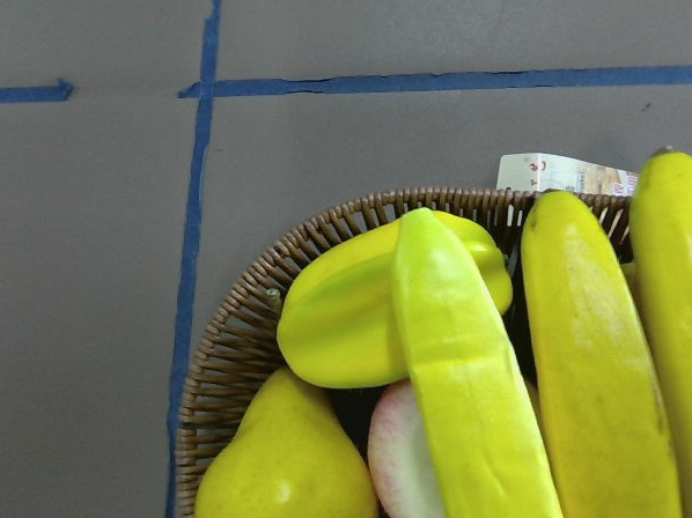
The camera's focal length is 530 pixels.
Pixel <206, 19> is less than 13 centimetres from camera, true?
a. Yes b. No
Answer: b
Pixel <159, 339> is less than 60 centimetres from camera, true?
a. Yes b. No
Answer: a
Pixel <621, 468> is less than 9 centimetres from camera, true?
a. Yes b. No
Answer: b
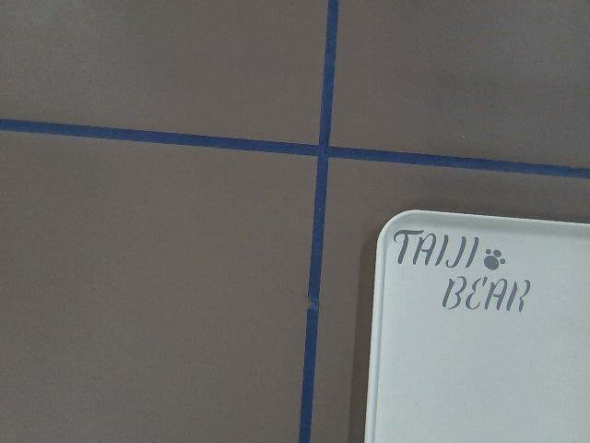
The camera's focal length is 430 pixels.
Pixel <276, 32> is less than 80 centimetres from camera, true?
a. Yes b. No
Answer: a
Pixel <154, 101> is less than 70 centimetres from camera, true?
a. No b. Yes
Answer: b
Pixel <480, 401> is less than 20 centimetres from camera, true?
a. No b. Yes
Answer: a
